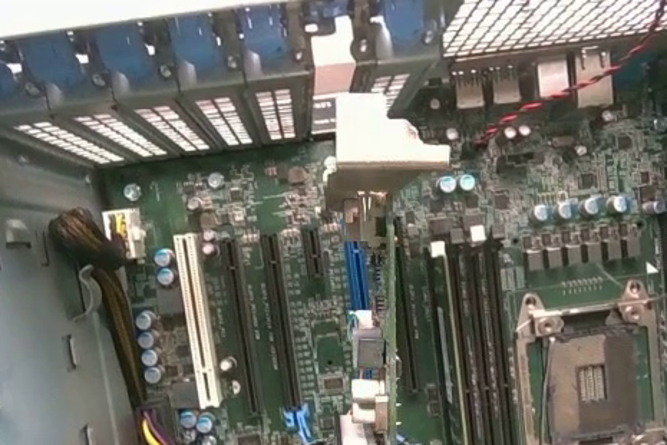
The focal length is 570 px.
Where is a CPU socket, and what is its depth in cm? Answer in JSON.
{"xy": [587, 361], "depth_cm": 29.4}
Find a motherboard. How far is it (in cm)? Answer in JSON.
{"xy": [558, 382], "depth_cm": 29.5}
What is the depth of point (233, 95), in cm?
18.5
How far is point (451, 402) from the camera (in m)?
0.289
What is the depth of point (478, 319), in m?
0.288
